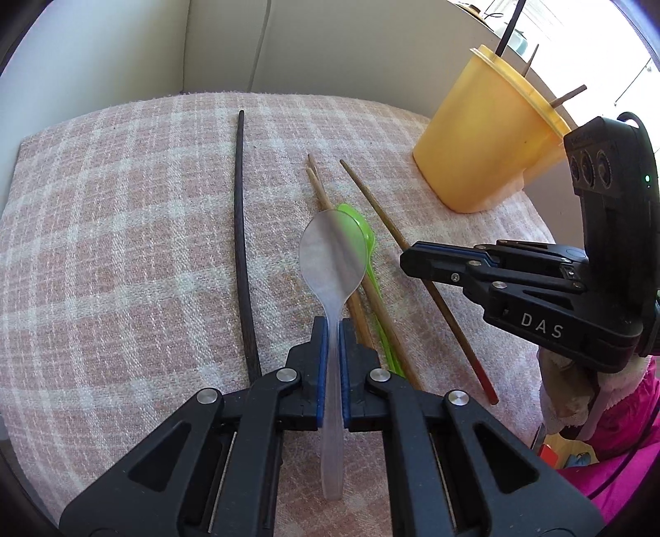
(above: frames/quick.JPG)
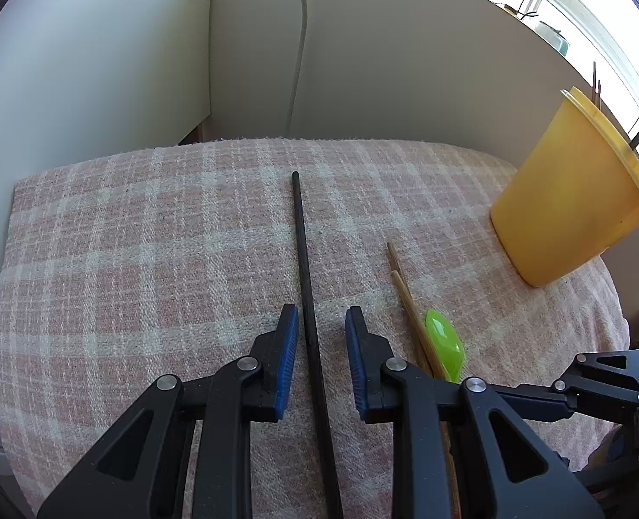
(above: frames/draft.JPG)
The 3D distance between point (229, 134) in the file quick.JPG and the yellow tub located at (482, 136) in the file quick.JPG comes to 186 millimeters.
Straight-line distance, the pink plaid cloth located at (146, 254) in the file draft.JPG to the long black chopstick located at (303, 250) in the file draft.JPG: 80 millimeters.
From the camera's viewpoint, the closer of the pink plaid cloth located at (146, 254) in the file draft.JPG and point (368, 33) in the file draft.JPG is the pink plaid cloth located at (146, 254) in the file draft.JPG.
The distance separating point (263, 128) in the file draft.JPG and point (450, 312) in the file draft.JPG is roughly 363 millimeters.
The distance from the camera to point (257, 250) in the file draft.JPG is 127 millimeters.
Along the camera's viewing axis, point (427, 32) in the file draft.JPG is 194 millimeters out.
